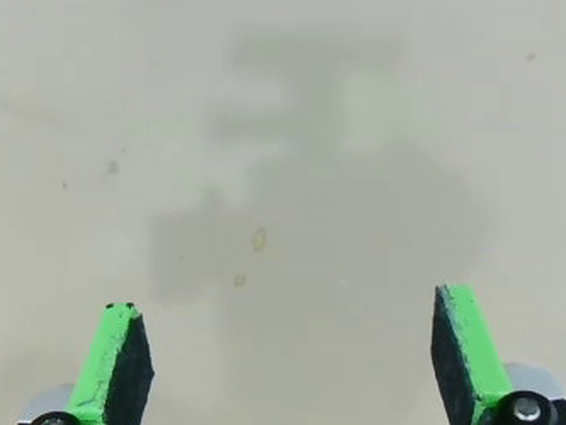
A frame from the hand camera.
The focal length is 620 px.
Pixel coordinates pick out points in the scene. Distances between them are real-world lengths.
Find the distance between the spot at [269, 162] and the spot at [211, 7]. They're about 3 inches apart.
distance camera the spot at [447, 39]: Its depth is about 11 inches.
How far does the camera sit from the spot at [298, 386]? The spot at [298, 386] sits about 13 inches away.
